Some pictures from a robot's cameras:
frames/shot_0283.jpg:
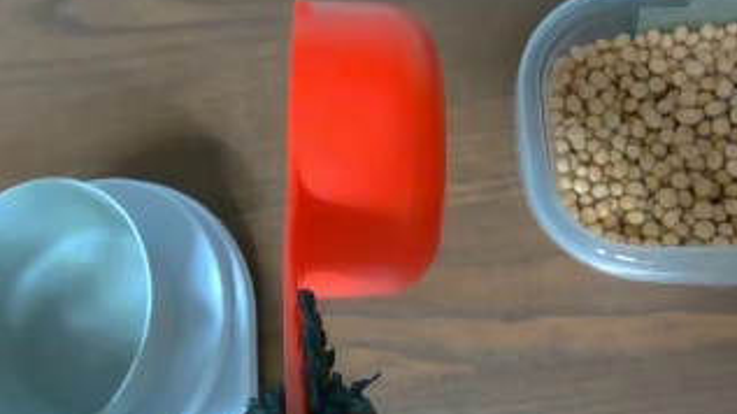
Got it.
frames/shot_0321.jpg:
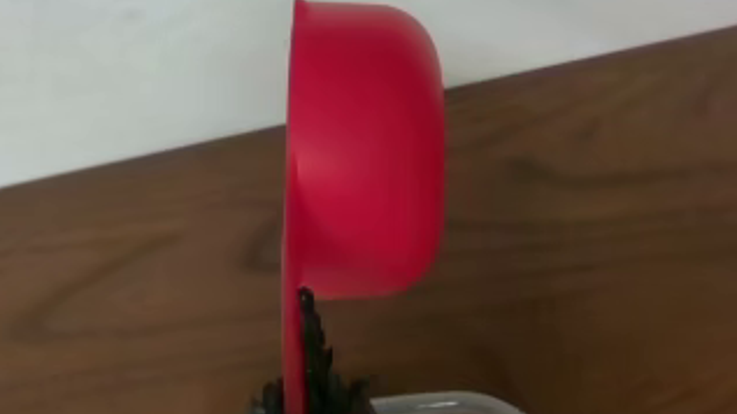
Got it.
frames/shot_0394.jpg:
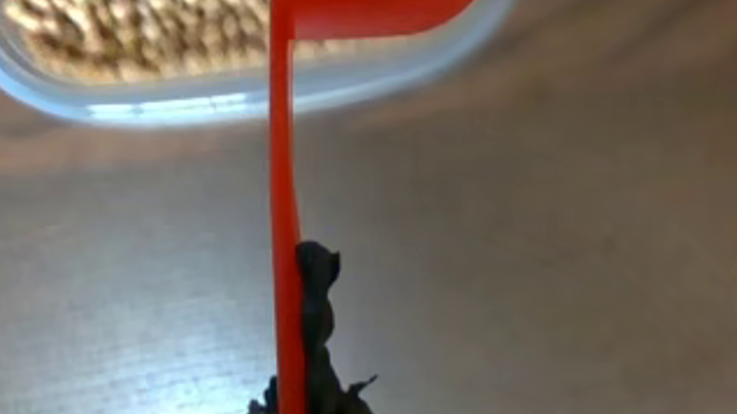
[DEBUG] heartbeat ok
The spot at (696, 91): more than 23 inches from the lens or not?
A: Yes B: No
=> B
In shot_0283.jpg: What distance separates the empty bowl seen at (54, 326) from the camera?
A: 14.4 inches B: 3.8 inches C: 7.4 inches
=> A
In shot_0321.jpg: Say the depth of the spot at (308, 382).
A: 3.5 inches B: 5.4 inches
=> A
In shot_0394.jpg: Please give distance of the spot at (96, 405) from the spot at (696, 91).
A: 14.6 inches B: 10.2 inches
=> B
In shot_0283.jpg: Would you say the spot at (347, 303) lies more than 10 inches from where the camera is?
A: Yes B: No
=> A
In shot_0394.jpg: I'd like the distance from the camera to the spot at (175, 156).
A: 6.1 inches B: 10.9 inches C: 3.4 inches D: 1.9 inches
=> B
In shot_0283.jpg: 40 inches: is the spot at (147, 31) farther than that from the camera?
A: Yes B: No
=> B
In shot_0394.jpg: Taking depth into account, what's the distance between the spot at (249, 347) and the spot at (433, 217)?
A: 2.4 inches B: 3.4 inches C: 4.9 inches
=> B
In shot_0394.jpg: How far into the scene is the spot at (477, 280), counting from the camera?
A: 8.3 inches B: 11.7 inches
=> B
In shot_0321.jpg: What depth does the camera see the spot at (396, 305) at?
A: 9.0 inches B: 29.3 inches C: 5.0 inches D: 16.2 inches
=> D
